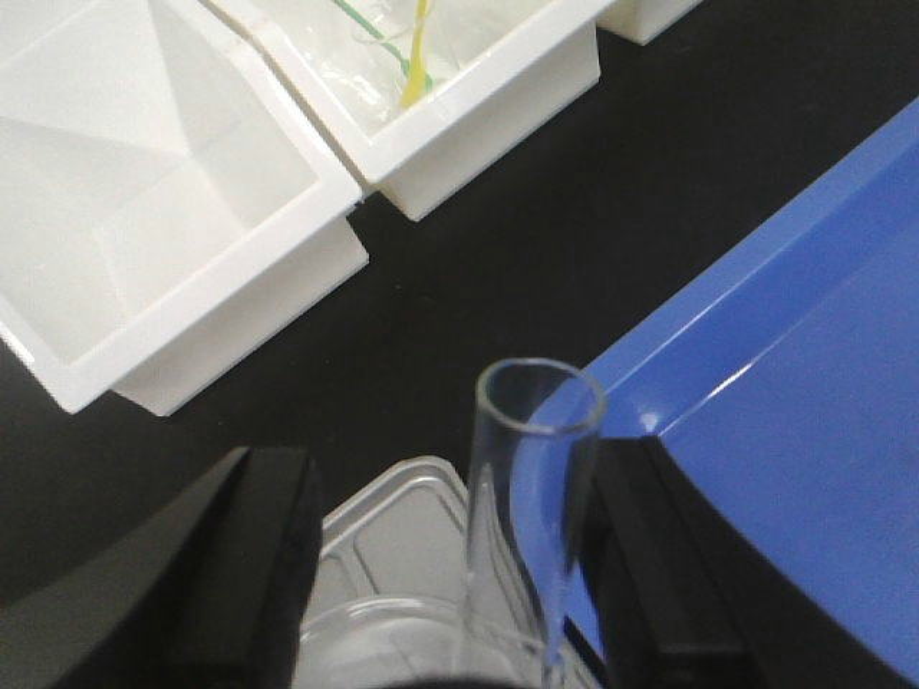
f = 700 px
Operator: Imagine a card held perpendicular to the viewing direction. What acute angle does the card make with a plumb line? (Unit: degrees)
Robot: 50
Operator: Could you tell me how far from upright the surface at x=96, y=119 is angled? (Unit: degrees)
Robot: 3
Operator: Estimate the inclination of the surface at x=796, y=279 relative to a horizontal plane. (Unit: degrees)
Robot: 74
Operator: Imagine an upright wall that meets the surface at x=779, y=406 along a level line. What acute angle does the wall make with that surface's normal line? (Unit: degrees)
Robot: 5
